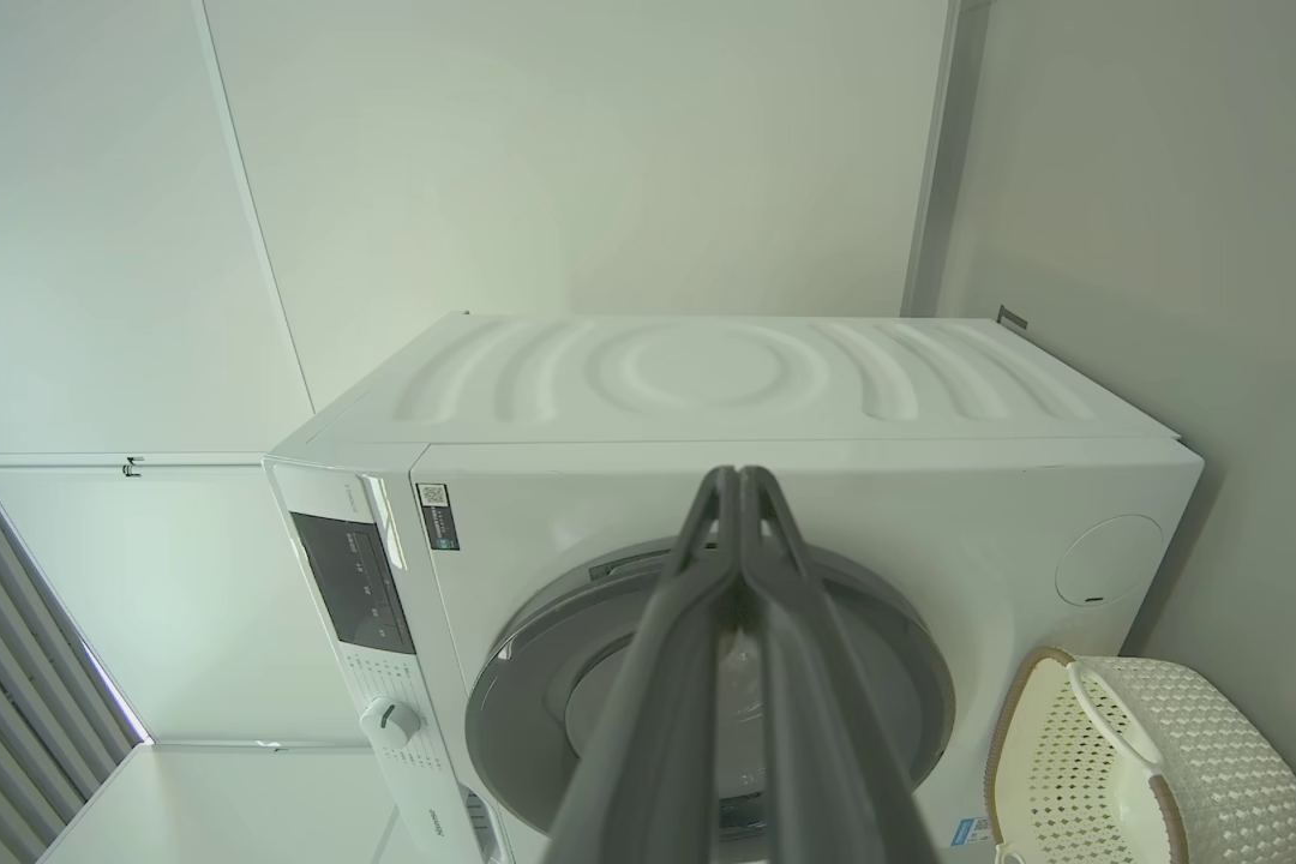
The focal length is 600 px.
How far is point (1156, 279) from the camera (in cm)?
54.5
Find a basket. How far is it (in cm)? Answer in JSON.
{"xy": [1223, 721], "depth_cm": 43.1}
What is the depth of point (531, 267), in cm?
93.7
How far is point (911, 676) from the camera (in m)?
0.52
